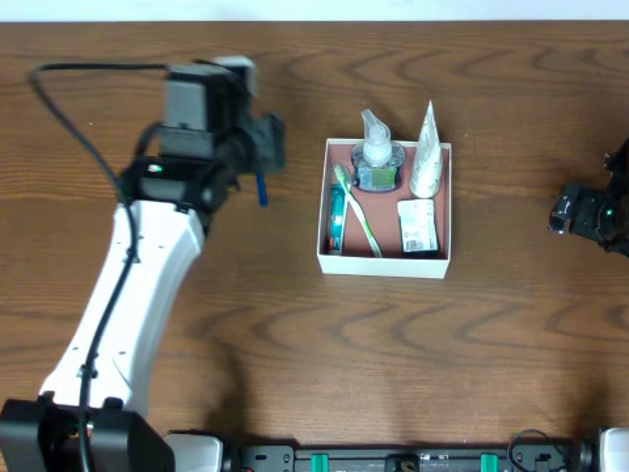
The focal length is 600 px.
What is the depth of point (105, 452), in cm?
39.5
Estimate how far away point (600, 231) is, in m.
0.766
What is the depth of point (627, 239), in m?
0.733
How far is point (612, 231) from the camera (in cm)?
73.6
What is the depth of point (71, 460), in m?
0.441
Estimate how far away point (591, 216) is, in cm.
77.7
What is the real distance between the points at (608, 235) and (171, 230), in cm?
53.2
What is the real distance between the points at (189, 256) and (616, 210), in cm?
50.2
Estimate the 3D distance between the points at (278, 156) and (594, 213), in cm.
41.1
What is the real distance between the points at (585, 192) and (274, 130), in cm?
40.5
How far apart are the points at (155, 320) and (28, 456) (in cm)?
12.3
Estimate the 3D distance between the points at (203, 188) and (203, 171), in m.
0.018
